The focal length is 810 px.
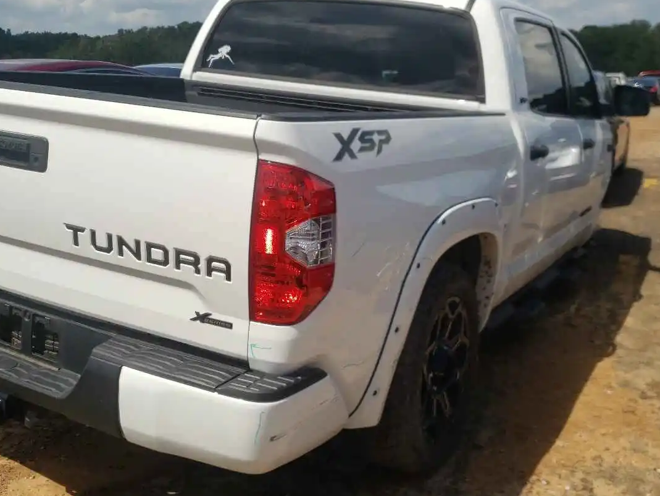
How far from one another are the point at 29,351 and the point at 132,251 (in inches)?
24.3

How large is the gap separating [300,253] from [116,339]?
72cm

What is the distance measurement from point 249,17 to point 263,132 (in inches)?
103

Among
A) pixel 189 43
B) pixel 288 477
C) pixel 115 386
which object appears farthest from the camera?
pixel 189 43

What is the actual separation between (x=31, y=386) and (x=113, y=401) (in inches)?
14.6

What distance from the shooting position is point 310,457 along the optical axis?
3537 millimetres

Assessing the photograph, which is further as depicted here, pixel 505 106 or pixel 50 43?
pixel 50 43

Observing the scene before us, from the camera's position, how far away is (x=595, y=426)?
3967 millimetres

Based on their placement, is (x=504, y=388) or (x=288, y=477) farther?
(x=504, y=388)

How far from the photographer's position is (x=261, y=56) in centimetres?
454

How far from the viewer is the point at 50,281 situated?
106 inches

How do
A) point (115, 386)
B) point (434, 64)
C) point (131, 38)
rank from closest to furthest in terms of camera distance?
point (115, 386), point (434, 64), point (131, 38)

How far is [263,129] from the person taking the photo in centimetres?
223

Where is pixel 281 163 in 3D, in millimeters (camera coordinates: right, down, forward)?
(-135, -235, 2254)

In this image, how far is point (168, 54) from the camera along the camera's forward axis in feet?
59.4

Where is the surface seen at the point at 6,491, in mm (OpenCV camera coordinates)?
(-1308, 985, 3182)

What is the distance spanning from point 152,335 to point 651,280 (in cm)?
507

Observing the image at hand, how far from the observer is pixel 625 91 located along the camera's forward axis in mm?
5515

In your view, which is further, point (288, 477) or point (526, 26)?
point (526, 26)

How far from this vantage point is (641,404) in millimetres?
4219

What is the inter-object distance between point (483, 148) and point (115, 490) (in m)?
2.06

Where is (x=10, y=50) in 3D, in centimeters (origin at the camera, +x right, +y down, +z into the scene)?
(-1101, -680, 2756)

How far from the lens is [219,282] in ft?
7.76
